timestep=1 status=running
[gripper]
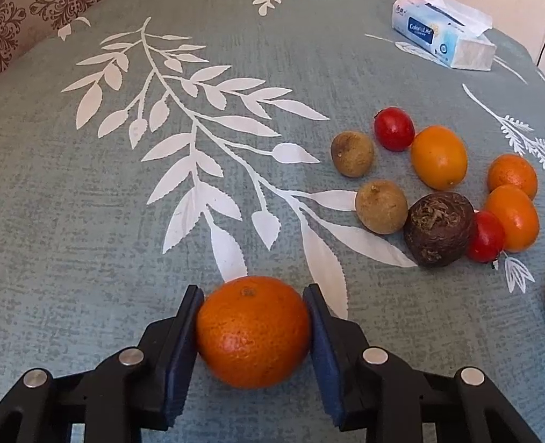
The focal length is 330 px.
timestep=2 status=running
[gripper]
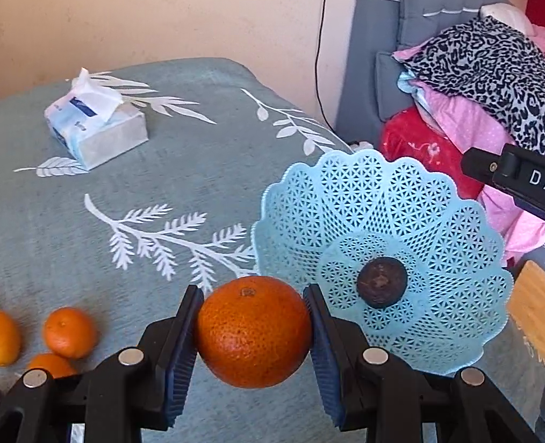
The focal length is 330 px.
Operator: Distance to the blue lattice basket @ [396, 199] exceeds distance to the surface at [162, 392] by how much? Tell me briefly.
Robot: About 24.2 centimetres further away.
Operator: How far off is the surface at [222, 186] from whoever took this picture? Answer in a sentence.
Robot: I'd say 34.0 centimetres.
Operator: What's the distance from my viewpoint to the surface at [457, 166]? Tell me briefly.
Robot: Around 117.1 centimetres.
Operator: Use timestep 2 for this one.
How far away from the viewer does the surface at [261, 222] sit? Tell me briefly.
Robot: About 24.5 centimetres.
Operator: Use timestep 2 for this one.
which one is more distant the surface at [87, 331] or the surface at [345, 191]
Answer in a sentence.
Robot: My answer is the surface at [345, 191].
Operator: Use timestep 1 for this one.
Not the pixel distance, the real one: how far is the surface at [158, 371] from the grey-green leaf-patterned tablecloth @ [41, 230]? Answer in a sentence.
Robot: That's roughly 11.9 centimetres.
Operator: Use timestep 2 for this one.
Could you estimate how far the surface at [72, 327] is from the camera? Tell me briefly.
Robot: Estimated at 18.4 centimetres.
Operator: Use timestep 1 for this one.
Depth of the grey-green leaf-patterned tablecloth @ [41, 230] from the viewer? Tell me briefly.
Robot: Roughly 14.1 centimetres from the viewpoint.
